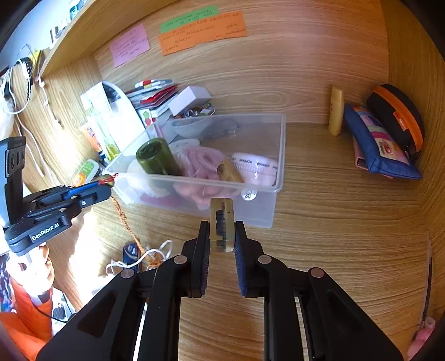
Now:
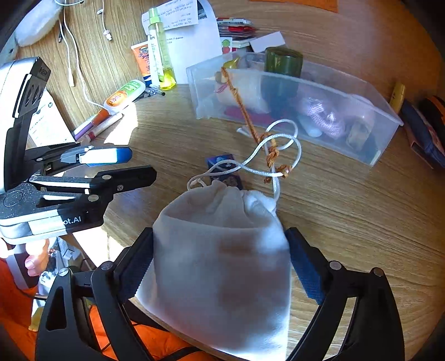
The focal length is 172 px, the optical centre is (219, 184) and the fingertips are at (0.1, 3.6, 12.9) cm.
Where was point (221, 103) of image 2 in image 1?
[137, 191]
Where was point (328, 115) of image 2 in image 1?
[202, 192]
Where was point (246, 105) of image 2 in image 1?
[149, 194]
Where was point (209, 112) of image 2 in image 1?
[132, 198]
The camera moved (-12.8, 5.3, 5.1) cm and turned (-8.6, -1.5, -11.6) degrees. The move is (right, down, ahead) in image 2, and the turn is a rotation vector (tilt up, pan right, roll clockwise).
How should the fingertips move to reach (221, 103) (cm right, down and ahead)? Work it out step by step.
Match in image 1: (137, 191)
Lens distortion: too large to triangulate
Depth by eye ≈ 20.0 cm
Right of the camera ≈ 0.2 cm
Down from the camera ≈ -10.2 cm
Offset = (right, down, depth) - fingertips = (0.2, -10.2, 20.0) - (0.1, 3.6, 12.9) = (0.1, -13.8, 7.1) cm
Between the fingers? no
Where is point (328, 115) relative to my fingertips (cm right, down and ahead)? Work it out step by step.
Match in image 1: (202, 192)
Lens distortion: too large to triangulate
Depth by eye ≈ 14.2 cm
Right of the camera ≈ 11.2 cm
Down from the camera ≈ -7.1 cm
Offset = (right, down, depth) - fingertips = (11.2, -7.1, 14.2) - (0.1, 3.6, 12.9) = (11.1, -10.7, 1.3) cm
Between the fingers? no
